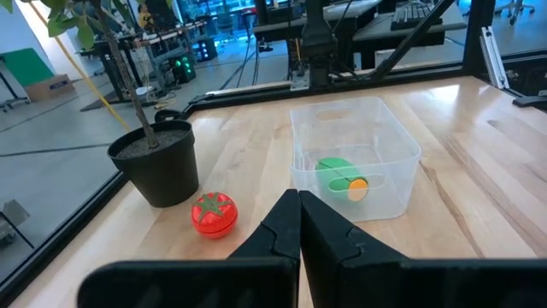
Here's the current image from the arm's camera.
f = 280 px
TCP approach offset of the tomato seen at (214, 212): 0.18 meters
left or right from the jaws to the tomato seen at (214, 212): left
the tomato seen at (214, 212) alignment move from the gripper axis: left: 0.08 meters; down: 0.11 meters
